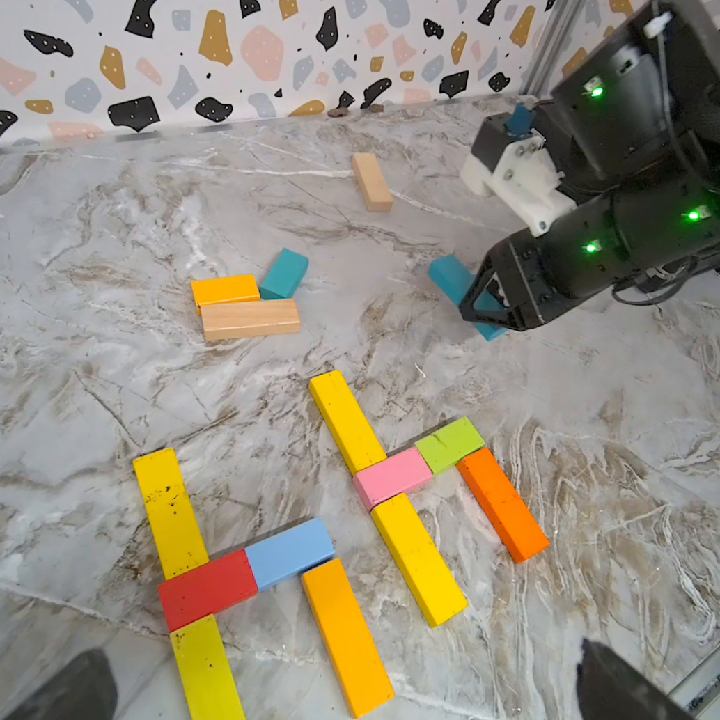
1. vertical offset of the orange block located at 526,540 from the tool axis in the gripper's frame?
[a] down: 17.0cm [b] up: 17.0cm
a
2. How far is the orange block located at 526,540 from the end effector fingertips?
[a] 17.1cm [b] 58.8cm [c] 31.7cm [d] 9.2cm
c
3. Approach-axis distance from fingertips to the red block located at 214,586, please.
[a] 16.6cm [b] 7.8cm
a
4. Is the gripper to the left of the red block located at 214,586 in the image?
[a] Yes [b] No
b
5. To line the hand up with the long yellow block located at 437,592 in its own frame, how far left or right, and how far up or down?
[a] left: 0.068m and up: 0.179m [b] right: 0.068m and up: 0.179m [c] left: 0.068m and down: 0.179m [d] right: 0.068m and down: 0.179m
d
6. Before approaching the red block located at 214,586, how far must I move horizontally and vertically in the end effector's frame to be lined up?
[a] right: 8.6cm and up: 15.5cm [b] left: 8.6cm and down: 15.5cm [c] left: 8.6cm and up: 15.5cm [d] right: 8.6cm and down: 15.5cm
b
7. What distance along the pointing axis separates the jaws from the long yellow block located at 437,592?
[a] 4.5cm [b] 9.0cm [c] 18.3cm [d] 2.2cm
c
